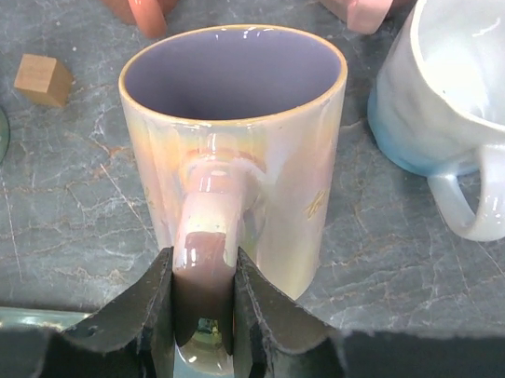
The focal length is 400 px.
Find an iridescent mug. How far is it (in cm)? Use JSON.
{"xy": [234, 88], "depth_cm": 18.0}
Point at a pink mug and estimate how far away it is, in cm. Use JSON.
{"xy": [360, 4], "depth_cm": 18.4}
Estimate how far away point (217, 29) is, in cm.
16.6
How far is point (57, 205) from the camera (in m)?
0.273
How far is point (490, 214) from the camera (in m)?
0.170
